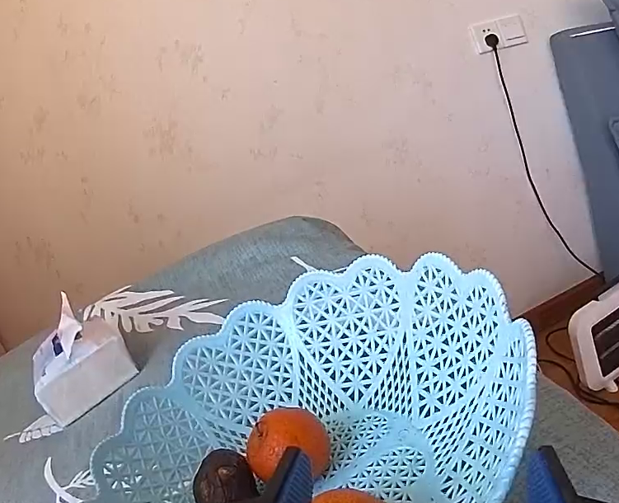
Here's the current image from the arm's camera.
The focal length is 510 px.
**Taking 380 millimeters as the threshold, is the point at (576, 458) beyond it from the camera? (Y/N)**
N

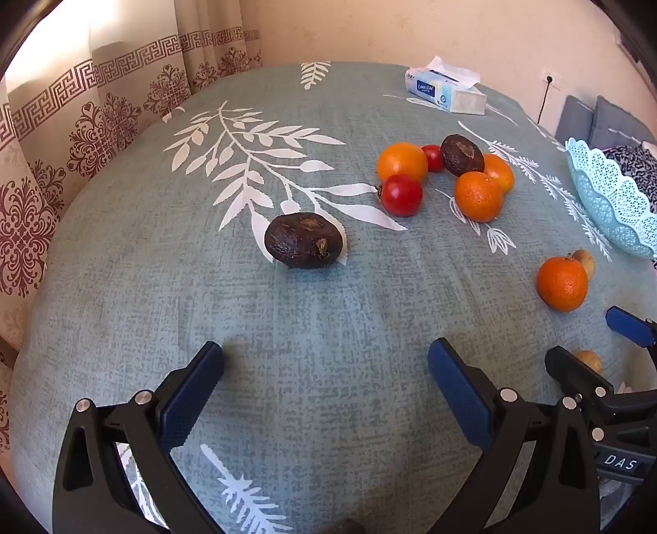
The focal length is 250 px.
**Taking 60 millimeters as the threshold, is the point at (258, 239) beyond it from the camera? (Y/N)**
Y

